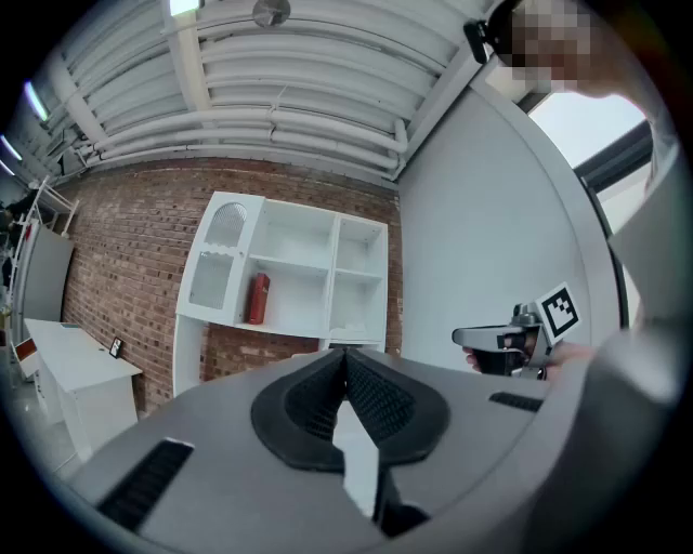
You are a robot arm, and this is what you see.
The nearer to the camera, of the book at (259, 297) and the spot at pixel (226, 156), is the book at (259, 297).
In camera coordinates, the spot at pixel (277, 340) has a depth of 89.6cm.
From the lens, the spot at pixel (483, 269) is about 64.1cm away.
